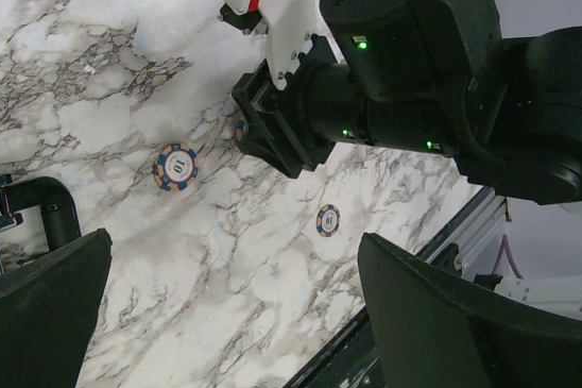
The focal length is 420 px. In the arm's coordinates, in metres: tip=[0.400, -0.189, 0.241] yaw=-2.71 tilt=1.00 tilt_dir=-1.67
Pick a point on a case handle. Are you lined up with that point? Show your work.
Case handle: at (47, 209)
Going straight down, the gripper lands at: (73, 204)
Gap right in the picture ≈ -0.019 m
Gap up in the picture ≈ -0.003 m
Picture right, in the arm's axes = (cos(yaw), sin(yaw)) = (cos(-2.71), sin(-2.71)) = (-0.908, -0.418)
Picture up, in the arm's axes = (-sin(yaw), cos(yaw)) = (0.418, -0.908)
Move = gap right · picture right + gap up · picture up = -0.019 · (-0.908, -0.418) + (-0.003) · (0.418, -0.908) = (0.016, 0.011) m
Goal = tip + move = (0.400, -0.189) + (0.016, 0.011) = (0.416, -0.178) m
Distance to move = √(0.016² + 0.011²) = 0.019 m
Lined up (within 0.02 m)? 0.019 < 0.02, so yes
